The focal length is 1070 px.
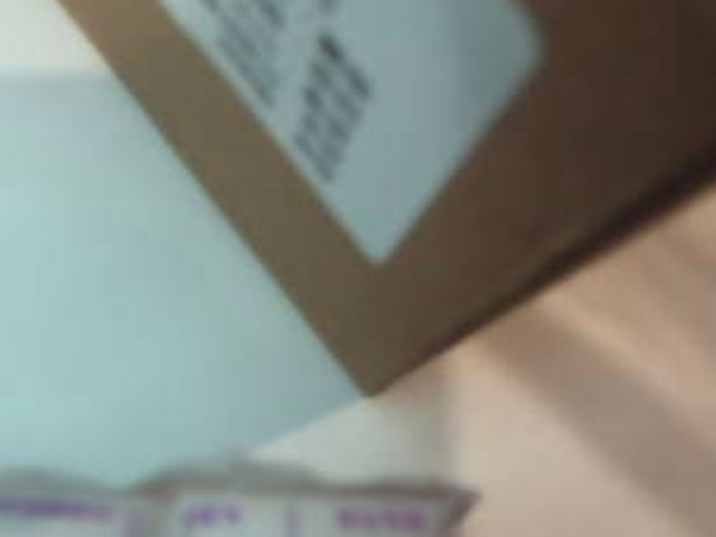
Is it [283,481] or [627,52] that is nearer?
[627,52]

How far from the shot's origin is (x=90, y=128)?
12.1 centimetres

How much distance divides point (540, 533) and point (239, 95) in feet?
0.203

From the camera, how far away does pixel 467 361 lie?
0.402 feet

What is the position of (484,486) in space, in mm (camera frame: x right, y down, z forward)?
(13, 23, 120)

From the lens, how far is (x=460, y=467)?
4.70 inches

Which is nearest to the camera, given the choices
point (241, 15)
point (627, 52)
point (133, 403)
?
point (627, 52)

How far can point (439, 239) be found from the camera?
69 mm

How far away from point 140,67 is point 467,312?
0.050 m

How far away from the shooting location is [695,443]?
12.5 centimetres

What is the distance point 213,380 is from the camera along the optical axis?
0.117 m

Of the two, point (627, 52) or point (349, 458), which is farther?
point (349, 458)

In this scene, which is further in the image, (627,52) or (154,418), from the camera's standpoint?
(154,418)

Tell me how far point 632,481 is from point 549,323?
0.061 feet

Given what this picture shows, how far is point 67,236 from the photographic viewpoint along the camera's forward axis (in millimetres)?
117

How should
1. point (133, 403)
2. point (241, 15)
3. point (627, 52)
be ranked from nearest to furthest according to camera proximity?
point (627, 52) < point (241, 15) < point (133, 403)

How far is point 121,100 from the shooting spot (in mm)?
122

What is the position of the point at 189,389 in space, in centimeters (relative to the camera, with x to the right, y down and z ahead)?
(-1.8, 1.3, 11.6)

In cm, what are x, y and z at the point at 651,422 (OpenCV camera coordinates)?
(3.2, 1.7, 12.5)

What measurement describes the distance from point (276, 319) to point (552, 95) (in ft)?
0.245

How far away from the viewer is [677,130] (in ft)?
0.142

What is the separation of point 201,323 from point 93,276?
0.013 m
